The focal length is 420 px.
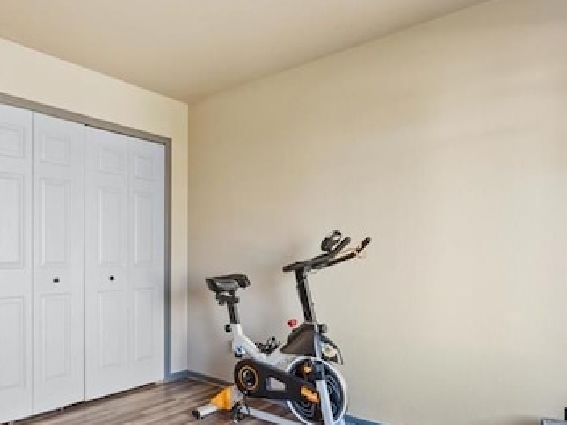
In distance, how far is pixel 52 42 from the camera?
290 cm

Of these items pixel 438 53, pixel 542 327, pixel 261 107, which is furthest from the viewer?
pixel 261 107

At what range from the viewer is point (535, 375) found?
2510 mm

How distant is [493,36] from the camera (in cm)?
282

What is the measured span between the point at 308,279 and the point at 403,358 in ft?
2.72

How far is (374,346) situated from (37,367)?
2.45 m

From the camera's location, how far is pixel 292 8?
8.99 feet

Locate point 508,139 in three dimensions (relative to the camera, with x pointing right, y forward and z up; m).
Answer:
(1.24, 2.71, 0.39)

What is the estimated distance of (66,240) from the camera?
3075mm

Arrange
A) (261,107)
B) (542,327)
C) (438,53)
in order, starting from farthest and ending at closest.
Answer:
1. (261,107)
2. (438,53)
3. (542,327)

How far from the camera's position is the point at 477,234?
275 cm

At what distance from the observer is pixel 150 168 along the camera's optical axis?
3850mm

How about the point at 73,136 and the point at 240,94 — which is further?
the point at 240,94

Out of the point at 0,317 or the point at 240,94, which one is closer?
the point at 0,317

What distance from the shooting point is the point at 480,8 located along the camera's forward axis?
9.43 feet

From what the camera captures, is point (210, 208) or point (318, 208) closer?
point (318, 208)

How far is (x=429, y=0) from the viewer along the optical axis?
9.15ft

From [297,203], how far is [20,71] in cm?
226

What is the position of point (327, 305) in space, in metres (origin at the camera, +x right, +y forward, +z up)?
(0.31, 3.18, -0.70)

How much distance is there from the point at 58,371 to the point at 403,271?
8.59ft

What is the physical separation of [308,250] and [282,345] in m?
0.77

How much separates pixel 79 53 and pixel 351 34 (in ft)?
6.42

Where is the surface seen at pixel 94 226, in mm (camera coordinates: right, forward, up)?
(-1577, 3301, -115)
